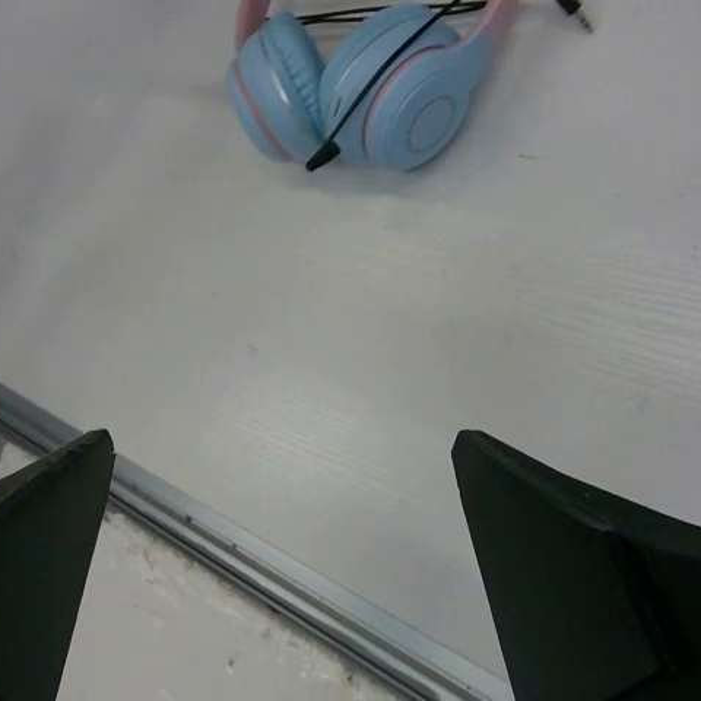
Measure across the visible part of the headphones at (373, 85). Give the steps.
Real size ≈ 13.9 cm
Edge pixels: (227, 85), (475, 85)
Size in the image = 475 − 227 = 248 px
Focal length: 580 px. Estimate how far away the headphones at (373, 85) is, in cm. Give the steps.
Distance from the camera = focal length × real size ÷ size in the image = 580 × 13.9 ÷ 248 = 32.5 cm
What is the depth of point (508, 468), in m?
0.116
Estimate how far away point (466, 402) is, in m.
0.322
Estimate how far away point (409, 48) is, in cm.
28.8
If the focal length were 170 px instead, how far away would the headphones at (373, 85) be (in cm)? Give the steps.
Distance from the camera = focal length × real size ÷ size in the image = 170 × 13.9 ÷ 248 = 9.5 cm
